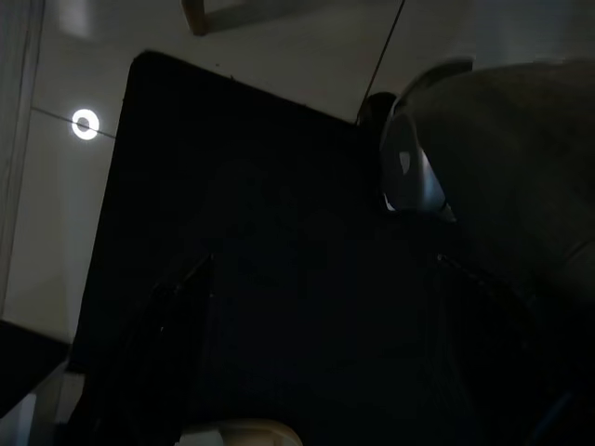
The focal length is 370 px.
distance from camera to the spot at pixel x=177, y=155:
574 mm
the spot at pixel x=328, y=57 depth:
543 mm
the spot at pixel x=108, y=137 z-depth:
582 mm
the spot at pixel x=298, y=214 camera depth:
582 mm
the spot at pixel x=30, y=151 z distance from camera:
598 mm
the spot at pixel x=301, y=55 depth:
544 mm
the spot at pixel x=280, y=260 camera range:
600 mm
